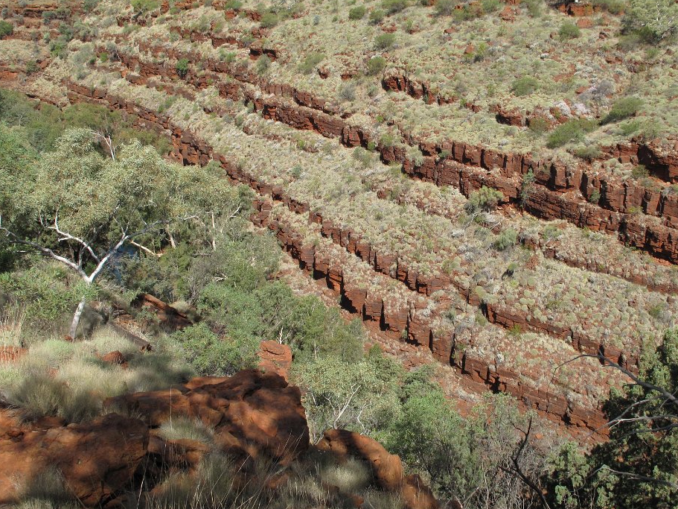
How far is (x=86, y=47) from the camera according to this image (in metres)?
44.9

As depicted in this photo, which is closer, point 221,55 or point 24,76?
point 221,55

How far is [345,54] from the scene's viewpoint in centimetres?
2816

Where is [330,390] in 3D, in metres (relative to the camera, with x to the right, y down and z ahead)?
(-0.17, 2.85, 11.25)

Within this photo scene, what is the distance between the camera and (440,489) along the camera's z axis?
25.3 feet

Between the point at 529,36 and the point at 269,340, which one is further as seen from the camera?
the point at 529,36

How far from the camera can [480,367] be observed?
15505 millimetres

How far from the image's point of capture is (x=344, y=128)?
82.0 feet

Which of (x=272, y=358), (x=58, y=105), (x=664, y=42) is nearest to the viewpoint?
(x=272, y=358)

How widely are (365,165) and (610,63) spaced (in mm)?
10664

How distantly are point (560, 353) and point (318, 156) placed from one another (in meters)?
15.0

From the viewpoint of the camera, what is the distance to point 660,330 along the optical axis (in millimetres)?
13813

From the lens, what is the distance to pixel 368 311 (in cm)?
1861

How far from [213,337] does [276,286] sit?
5.73 meters

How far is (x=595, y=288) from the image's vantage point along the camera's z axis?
1538 centimetres

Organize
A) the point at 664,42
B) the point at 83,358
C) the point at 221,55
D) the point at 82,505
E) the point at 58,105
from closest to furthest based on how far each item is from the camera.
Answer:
the point at 82,505
the point at 83,358
the point at 664,42
the point at 221,55
the point at 58,105

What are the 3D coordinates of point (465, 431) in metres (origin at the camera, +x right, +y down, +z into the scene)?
(2.45, 3.42, 10.12)

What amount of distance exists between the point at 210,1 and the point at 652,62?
103 feet

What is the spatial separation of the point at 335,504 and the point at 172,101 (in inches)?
1390

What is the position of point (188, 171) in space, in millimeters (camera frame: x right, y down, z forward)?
(-6066, -3359, 22178)

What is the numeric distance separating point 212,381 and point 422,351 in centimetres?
1169

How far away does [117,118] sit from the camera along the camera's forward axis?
3706 centimetres
